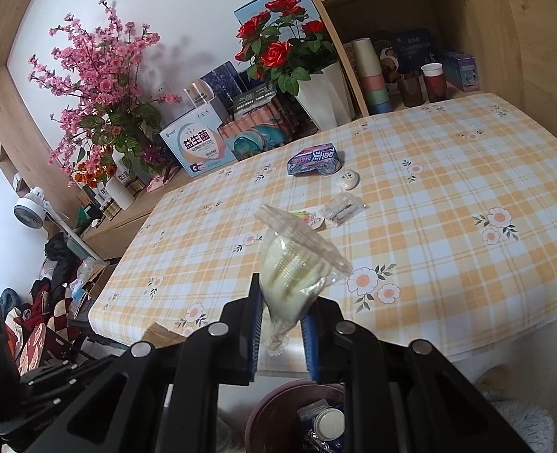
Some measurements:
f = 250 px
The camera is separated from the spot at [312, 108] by 25.7 in.
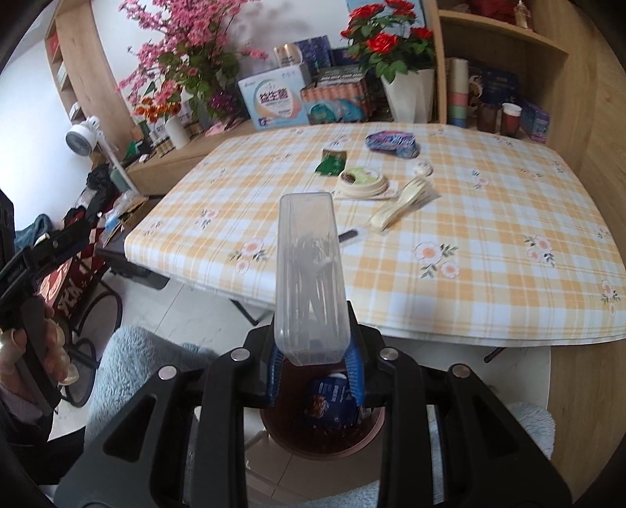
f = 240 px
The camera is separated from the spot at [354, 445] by 13.2 in.
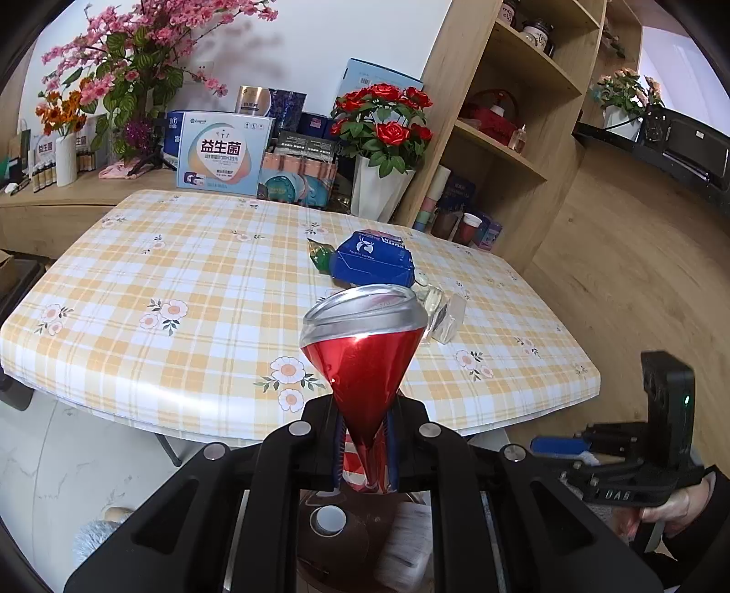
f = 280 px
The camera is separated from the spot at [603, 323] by 24.4 in.
